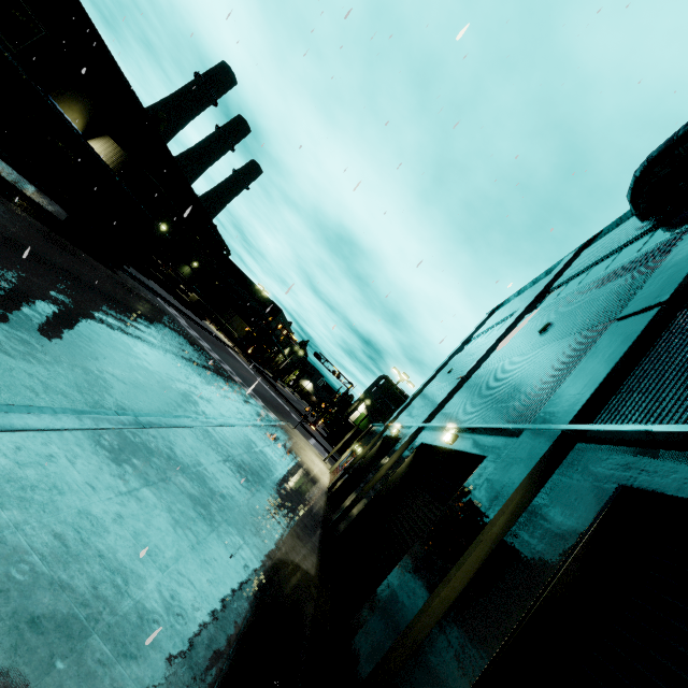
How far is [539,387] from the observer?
22.6 ft

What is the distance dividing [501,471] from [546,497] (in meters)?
0.89

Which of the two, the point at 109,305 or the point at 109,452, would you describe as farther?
the point at 109,305

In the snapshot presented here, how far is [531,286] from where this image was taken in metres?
17.8

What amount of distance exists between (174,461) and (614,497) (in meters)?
7.19

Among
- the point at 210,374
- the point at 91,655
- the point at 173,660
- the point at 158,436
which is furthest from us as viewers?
the point at 210,374

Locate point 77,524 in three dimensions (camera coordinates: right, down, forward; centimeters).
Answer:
(-302, 205, 391)

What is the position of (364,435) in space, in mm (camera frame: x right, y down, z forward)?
(1686, 7394, 27672)

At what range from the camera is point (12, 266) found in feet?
30.0

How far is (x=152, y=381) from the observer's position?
1084 cm

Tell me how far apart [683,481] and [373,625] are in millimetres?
3962

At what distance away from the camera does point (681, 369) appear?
13.1 feet

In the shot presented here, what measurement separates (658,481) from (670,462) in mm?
216

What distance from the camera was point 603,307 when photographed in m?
7.42

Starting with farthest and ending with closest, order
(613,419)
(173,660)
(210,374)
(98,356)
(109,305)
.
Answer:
1. (210,374)
2. (109,305)
3. (98,356)
4. (613,419)
5. (173,660)

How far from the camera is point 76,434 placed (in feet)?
17.0

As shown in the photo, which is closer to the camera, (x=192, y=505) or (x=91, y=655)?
(x=91, y=655)

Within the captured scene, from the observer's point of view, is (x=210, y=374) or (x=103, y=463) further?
(x=210, y=374)

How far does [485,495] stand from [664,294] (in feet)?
13.4

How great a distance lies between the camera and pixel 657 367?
436 cm

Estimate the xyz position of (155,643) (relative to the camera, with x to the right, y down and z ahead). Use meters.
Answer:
(-1.93, 3.06, 3.51)

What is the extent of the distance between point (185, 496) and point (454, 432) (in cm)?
644

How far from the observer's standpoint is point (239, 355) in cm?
5391
